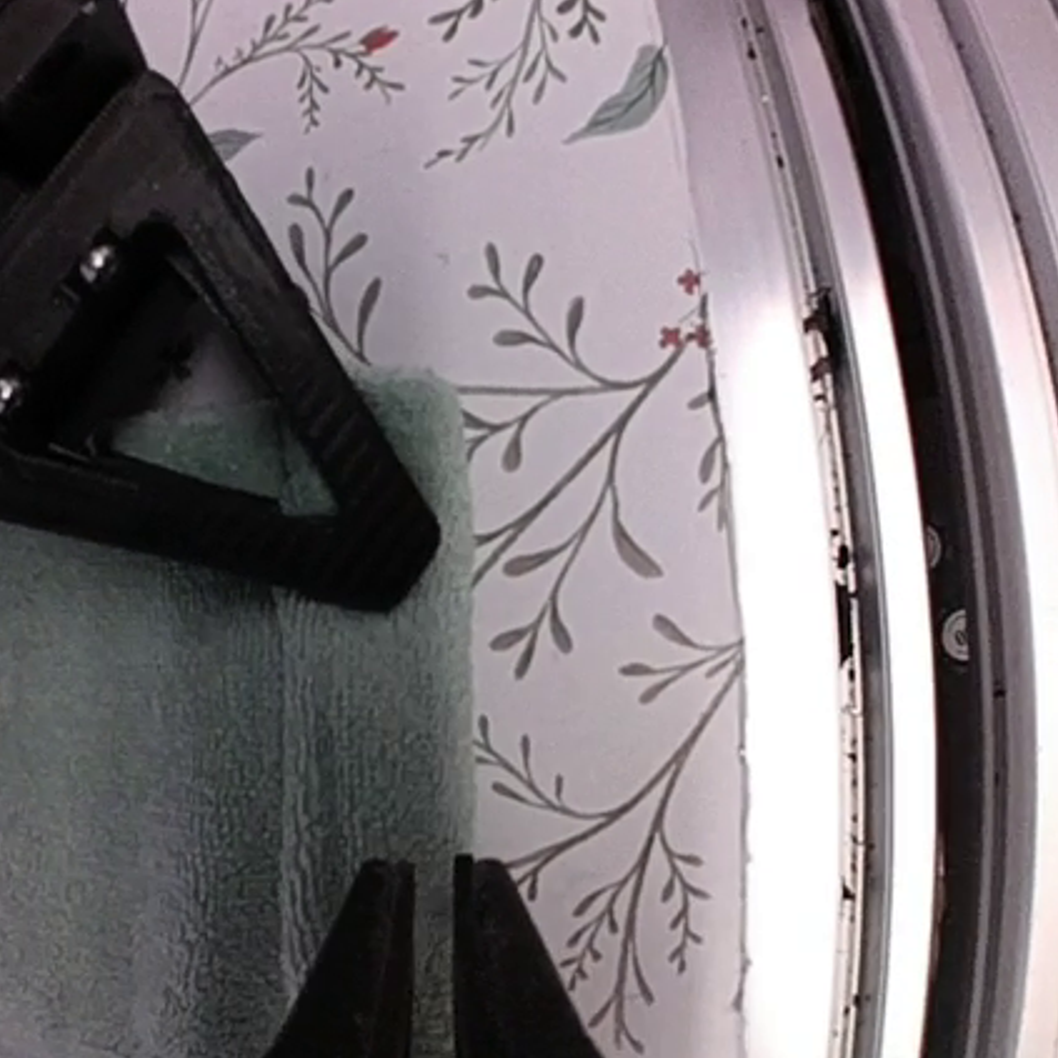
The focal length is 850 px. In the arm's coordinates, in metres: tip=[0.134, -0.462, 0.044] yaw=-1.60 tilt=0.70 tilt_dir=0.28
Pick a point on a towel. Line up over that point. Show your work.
Towel: at (151, 759)
Where the gripper would land: (492, 829)
Error right in the image: about -0.056 m
Error up in the image: about 0.009 m
Image right, in the arm's axes = (cos(yaw), sin(yaw)) = (cos(-1.60), sin(-1.60)) = (-0.029, -1.000)
Image up, in the arm's axes = (-sin(yaw), cos(yaw)) = (1.000, -0.029)
Move = error right * image right + error up * image up = -0.056 * (-0.029, -1.000) + 0.009 * (1.000, -0.029) = (0.011, 0.056) m
Goal = tip + move = (0.134, -0.462) + (0.011, 0.056) = (0.145, -0.406) m
Distance to move = sqrt(0.011^2 + 0.056^2) = 0.057 m
Lined up already (within 0.02 m)? 0.057 >= 0.02, so no
